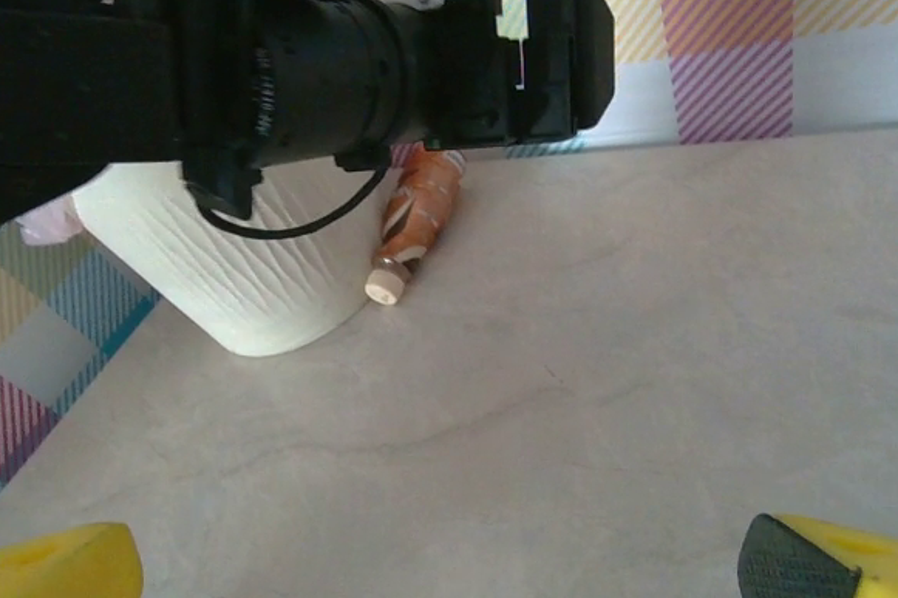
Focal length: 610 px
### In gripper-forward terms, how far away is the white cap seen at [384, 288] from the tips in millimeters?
421 mm

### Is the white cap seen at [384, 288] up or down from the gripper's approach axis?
down

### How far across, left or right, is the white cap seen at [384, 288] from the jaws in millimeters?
44 mm left

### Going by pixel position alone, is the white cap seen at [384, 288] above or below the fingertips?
above

